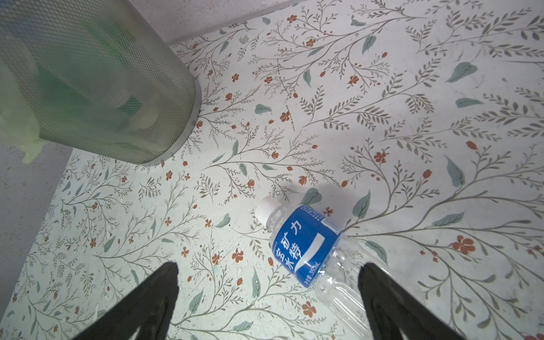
what's the forward distance to the bottle near (320, 255) from the fingertips along the gripper's axis
Report lengths in inches. Tell me briefly.
2.2 inches along the approach axis.
Would the gripper still be short of the blue label near (306, 237) after advancing 4.1 inches in the direction it points?
No.
sideways offset the bottle near (320, 255) vs gripper
Report lengths in inches. Tell me briefly.
About 1.7 inches right, I think.
Left or right: which way must the jaws travel to line up with the blue label near (306, 237)? Tell me briefly.
Right, judging by the image.
